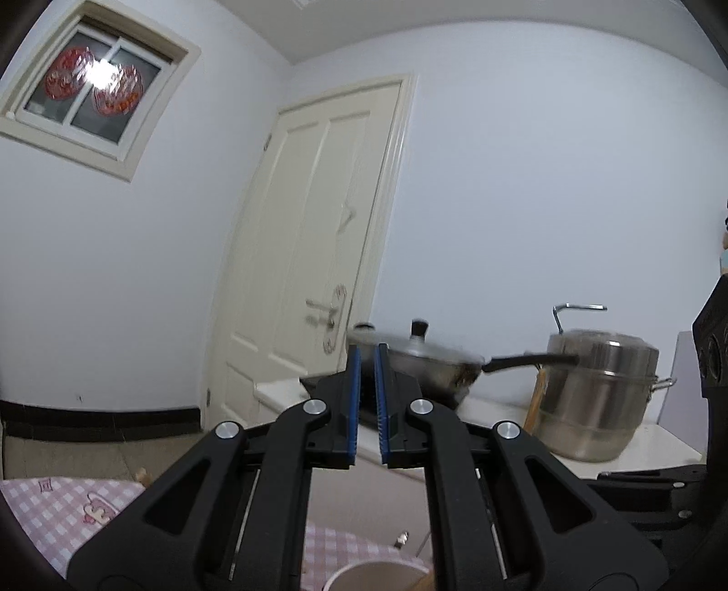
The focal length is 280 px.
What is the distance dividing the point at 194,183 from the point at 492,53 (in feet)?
5.330

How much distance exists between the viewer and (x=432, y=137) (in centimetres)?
96.3

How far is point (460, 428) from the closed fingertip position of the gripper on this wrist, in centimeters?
6.8

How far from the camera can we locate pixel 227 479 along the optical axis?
1.98 inches

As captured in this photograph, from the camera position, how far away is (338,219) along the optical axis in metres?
1.097

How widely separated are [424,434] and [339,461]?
2.5 centimetres

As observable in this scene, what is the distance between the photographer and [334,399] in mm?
88

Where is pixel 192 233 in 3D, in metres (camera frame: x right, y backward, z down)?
(-0.920, -1.272, -0.246)

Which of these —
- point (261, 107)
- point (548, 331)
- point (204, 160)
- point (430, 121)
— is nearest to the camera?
point (548, 331)

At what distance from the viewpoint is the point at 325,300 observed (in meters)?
1.059

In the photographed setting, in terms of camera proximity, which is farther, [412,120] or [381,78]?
[381,78]

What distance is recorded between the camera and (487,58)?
0.892 m

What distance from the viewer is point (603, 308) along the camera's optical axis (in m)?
0.443

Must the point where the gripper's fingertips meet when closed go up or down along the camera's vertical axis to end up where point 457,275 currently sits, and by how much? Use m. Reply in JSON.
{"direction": "up", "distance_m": 0.050}

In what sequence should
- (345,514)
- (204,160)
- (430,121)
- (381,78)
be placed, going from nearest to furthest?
(345,514)
(430,121)
(381,78)
(204,160)

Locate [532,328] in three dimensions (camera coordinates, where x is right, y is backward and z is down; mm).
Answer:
(479, -701, 137)

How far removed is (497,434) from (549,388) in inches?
19.78

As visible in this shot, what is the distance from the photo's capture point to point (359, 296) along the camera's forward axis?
98.2cm

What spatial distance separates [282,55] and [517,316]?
2149 millimetres

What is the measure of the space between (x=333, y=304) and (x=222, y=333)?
74.9cm

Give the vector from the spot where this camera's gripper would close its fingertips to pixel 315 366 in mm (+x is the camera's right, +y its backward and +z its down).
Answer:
(-193, -900, 293)

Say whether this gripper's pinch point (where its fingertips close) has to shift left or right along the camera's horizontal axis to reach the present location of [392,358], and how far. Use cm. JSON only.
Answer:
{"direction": "right", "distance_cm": 4.6}

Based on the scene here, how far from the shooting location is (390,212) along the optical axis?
39.03 inches

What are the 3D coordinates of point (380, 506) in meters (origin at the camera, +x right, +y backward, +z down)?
(0.022, -0.331, 0.350)

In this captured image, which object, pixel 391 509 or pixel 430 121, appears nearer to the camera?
pixel 391 509

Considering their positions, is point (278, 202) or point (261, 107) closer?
point (278, 202)

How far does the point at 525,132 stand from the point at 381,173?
0.582 meters
